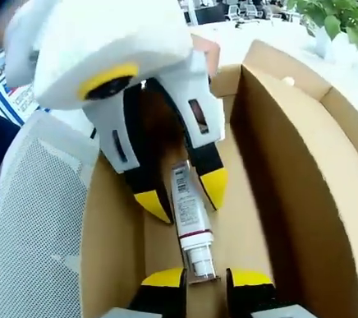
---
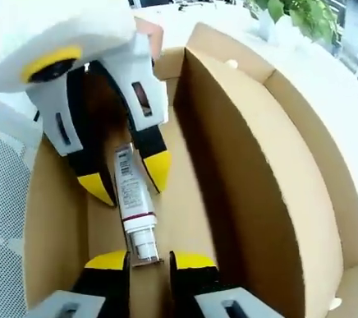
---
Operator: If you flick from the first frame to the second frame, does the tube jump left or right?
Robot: left
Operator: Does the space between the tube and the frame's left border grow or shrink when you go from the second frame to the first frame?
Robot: grow
